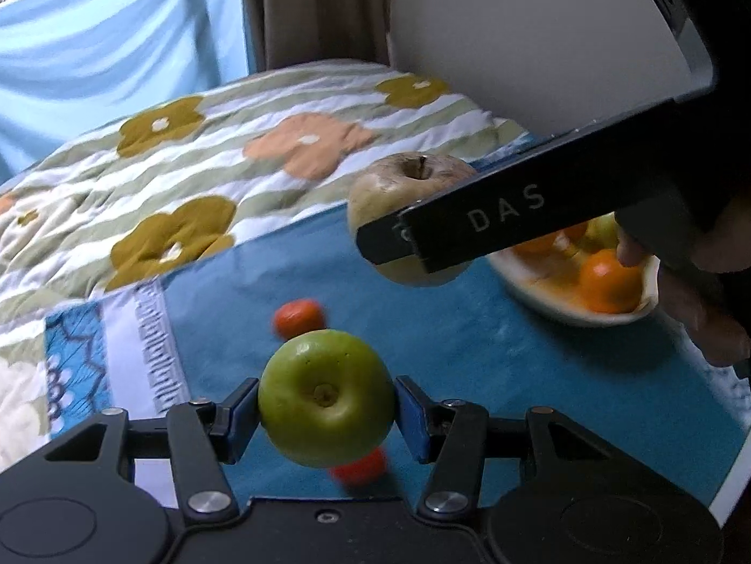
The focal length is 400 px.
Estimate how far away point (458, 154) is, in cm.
78.7
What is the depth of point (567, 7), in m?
0.66
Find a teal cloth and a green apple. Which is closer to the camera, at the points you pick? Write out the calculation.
Teal cloth: pixel (462, 338), depth ≈ 29.3 cm
Green apple: pixel (327, 392), depth ≈ 12.3 cm
Depths: 12.3 < 29.3
Answer: green apple
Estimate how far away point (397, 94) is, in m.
1.00
